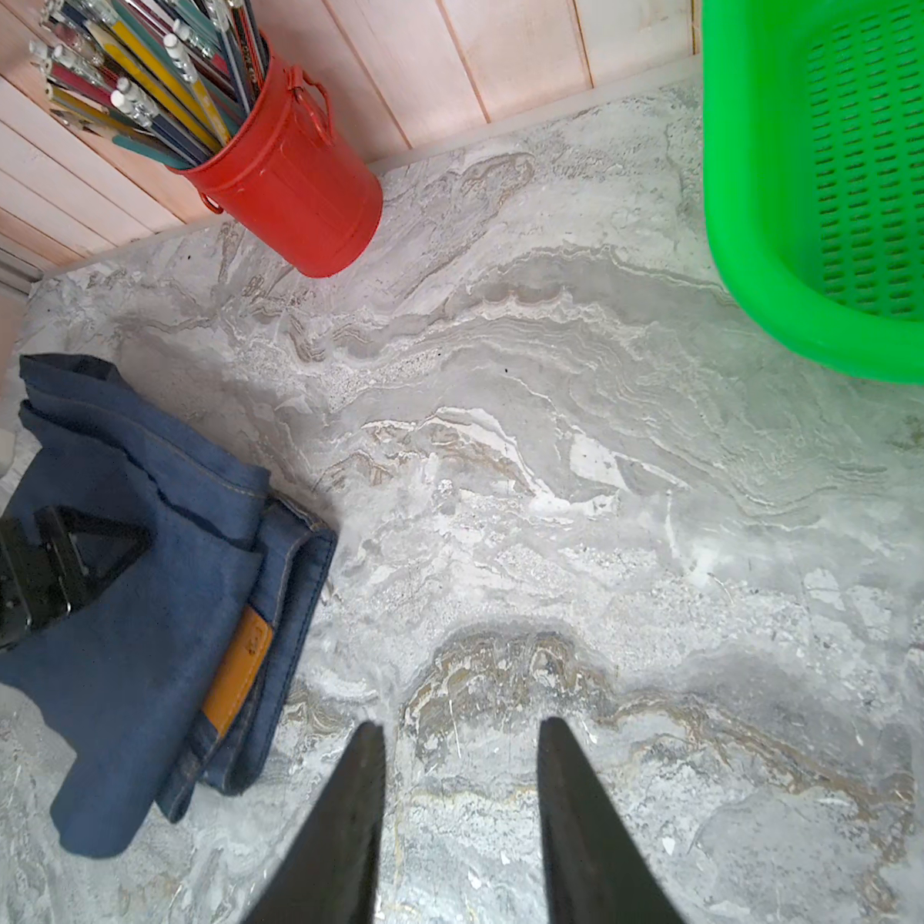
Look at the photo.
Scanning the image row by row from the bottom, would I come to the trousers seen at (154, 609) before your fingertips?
No.
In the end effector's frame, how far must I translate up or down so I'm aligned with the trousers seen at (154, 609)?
The gripper should go 15.6 centimetres down.
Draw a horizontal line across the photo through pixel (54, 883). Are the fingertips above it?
Yes.
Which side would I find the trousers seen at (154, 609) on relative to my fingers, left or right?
I'm going with left.
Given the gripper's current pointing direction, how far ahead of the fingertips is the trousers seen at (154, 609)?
20.6 centimetres.
